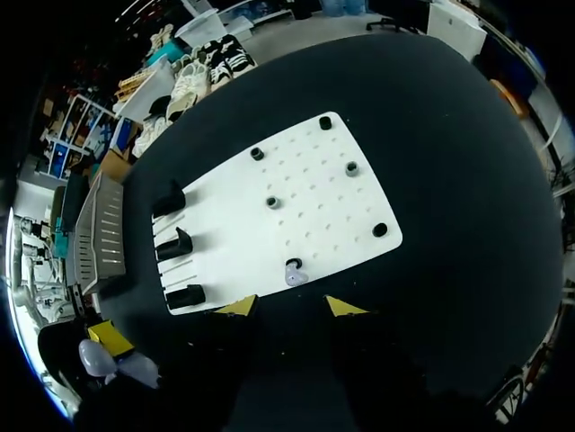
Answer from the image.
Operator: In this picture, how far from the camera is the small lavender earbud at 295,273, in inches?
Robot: 5.5 in
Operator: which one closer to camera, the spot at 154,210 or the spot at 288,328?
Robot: the spot at 288,328
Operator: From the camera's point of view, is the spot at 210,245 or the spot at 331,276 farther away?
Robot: the spot at 210,245
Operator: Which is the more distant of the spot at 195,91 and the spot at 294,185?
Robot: the spot at 195,91
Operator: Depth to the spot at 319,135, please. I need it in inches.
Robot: 7.2 in
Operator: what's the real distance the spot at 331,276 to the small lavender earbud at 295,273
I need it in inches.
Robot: 1.8 in
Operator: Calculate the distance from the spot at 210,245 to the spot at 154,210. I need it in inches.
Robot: 4.0 in
